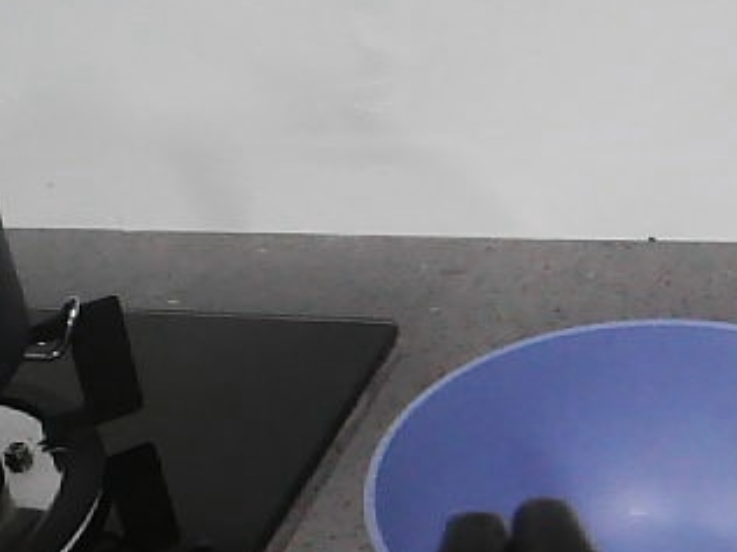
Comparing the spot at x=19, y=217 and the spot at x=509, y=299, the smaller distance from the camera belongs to the spot at x=509, y=299.
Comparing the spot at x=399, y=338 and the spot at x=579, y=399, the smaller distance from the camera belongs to the spot at x=579, y=399.
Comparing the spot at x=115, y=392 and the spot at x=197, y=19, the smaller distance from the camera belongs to the spot at x=115, y=392.
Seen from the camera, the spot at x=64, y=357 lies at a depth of 17.9 inches.
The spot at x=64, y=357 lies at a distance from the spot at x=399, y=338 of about 5.6 inches.
